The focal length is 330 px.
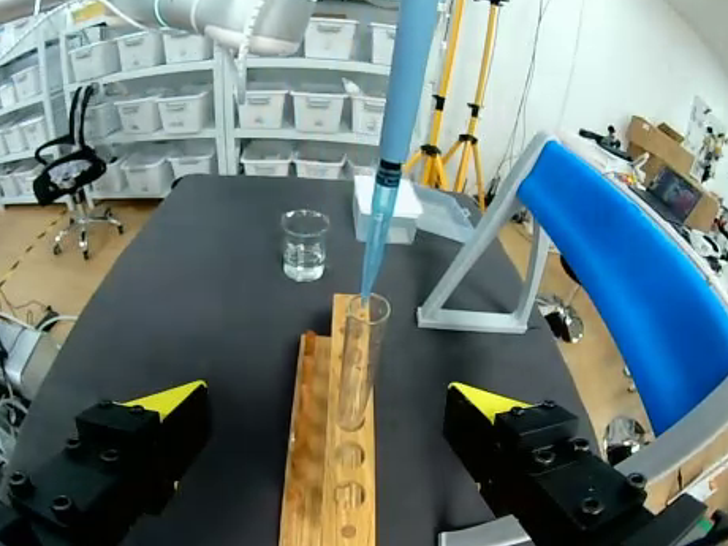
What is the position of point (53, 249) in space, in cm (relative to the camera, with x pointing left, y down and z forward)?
(198.3, -15.0, 144.7)

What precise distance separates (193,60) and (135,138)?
24.35 inches

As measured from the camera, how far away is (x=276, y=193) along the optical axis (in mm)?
661

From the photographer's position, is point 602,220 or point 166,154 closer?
point 602,220

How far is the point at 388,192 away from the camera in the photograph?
0.11m

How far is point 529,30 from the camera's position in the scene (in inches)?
68.07

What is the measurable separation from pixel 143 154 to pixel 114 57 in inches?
28.81

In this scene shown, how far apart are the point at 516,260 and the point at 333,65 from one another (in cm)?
161.8

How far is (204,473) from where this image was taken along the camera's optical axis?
0.24 meters

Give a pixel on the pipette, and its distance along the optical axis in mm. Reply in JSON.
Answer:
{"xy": [410, 59], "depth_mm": 81}

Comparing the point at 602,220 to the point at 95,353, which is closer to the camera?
the point at 602,220

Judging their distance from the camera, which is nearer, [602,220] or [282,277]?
[602,220]

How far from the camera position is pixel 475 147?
6.187 ft

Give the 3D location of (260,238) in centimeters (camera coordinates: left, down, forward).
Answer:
(17.2, -5.8, 53.6)

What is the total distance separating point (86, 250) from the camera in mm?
1423

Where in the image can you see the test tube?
(358, 350)

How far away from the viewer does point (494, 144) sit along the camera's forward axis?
231.6 cm

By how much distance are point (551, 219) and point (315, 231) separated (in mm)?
302

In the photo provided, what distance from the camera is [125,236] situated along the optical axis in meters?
1.64
